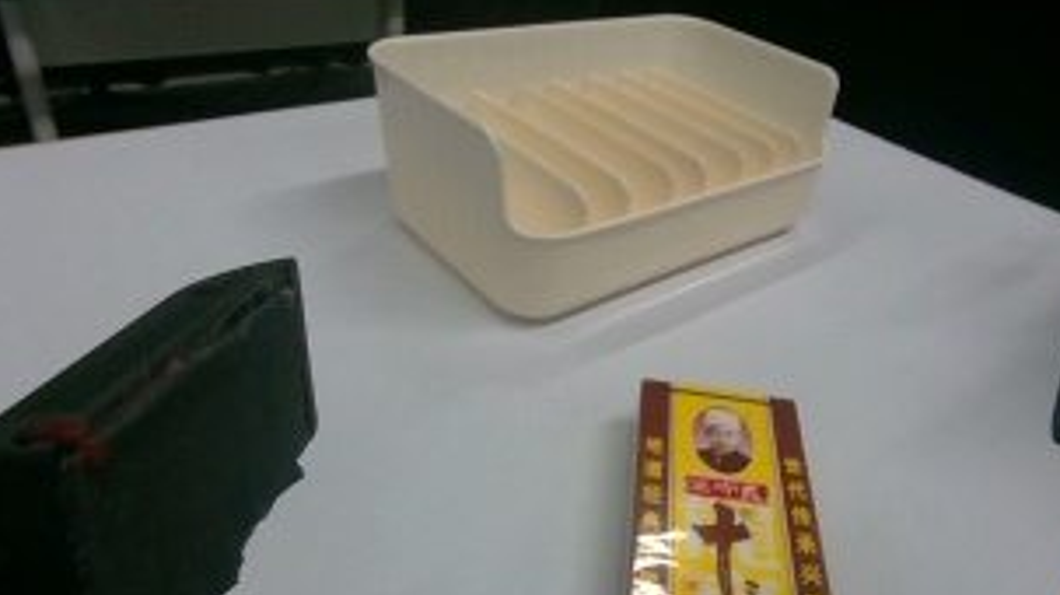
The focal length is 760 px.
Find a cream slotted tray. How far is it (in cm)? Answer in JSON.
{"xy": [610, 145], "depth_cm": 38.2}
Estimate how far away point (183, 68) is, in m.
2.032
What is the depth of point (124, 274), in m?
0.336
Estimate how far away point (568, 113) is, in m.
0.403
